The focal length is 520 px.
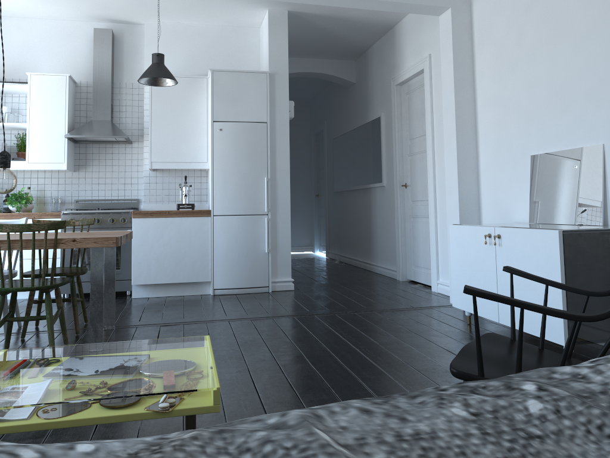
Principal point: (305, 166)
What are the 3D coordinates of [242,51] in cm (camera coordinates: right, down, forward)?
(-77, -140, 640)

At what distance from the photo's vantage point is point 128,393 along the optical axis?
280 inches

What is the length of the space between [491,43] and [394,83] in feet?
6.66

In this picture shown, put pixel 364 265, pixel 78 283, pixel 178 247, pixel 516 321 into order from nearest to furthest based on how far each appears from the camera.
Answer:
pixel 516 321 → pixel 78 283 → pixel 178 247 → pixel 364 265

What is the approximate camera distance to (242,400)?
2.40m

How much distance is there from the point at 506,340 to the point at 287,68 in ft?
14.5

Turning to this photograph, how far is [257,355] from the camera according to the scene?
315 cm

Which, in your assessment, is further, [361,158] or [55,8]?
[361,158]

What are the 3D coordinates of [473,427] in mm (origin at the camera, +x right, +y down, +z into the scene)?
(59, 91, 183)

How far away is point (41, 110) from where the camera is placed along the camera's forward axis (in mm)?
5612

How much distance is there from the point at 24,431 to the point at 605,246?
8.77 m

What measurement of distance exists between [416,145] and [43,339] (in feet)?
13.6

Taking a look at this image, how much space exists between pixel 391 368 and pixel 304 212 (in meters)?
7.84

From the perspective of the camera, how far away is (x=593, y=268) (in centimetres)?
804

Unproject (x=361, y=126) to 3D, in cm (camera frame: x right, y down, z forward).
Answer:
(82, -57, 761)

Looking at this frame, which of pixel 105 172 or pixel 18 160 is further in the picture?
pixel 105 172

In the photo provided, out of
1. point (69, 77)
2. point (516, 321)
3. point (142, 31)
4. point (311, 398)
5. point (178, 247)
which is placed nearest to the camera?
point (311, 398)

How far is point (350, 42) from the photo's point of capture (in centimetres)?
710

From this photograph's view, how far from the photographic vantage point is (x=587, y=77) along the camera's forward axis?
11.1ft

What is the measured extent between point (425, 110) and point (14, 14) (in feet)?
15.5

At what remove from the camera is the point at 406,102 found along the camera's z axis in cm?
626

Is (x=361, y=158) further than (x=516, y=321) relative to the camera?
Yes

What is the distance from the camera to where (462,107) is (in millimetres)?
4653
